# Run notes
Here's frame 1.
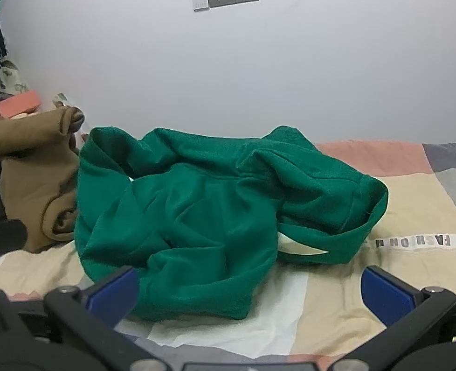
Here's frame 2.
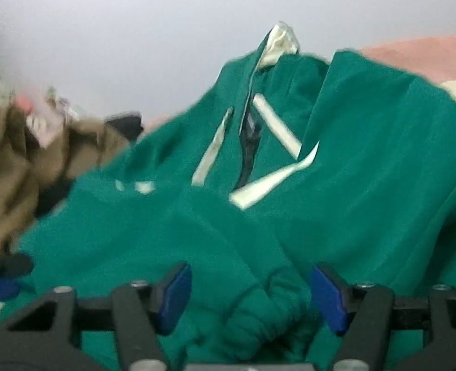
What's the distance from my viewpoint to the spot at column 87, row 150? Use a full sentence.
The estimated depth of the spot at column 87, row 150 from the camera is 2.0 ft.
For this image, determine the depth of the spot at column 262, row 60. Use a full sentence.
Relative to the camera, the spot at column 262, row 60 sits at a depth of 1.9 ft.
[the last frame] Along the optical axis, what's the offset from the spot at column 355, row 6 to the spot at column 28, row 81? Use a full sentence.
The spot at column 28, row 81 sits deeper in the scene than the spot at column 355, row 6, by 2.0 ft.
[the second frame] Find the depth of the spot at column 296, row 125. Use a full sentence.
The image puts the spot at column 296, row 125 at a depth of 1.2 ft.
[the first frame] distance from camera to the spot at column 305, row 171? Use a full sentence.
The camera is separated from the spot at column 305, row 171 by 1.5 ft.
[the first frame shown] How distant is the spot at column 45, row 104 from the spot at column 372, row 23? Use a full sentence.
The actual distance between the spot at column 372, row 23 and the spot at column 45, row 104 is close to 6.7 ft.
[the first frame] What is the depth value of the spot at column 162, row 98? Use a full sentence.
The spot at column 162, row 98 has a depth from the camera of 6.2 ft.
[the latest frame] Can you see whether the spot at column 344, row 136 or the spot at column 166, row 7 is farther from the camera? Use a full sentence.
For the spot at column 344, row 136 versus the spot at column 166, row 7, the deeper object is the spot at column 166, row 7.
